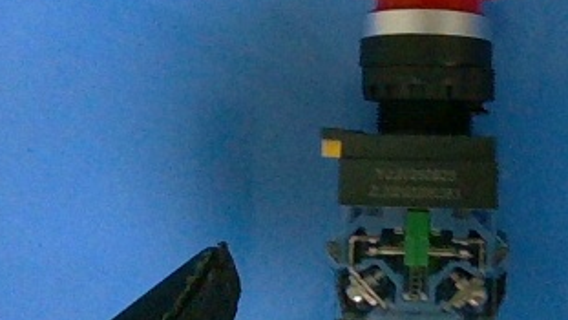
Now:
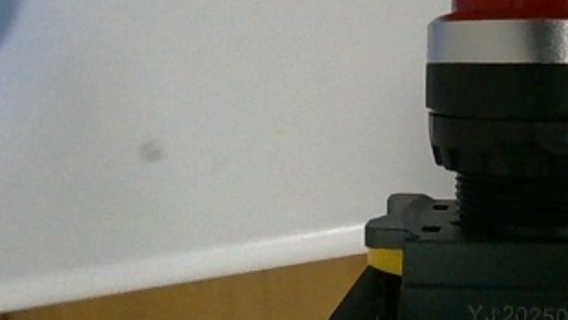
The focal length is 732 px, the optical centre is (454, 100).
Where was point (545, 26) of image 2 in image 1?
moved
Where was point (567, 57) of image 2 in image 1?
moved
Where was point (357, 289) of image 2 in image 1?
on the gripper
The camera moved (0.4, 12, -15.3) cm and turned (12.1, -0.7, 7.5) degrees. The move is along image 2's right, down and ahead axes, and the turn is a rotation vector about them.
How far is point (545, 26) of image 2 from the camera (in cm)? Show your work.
In image 1: it moved, so can't triangulate
Depth by eye ≈ 8.3 cm
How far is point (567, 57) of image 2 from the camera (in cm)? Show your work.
In image 1: it moved, so can't triangulate
Depth by eye ≈ 8.2 cm
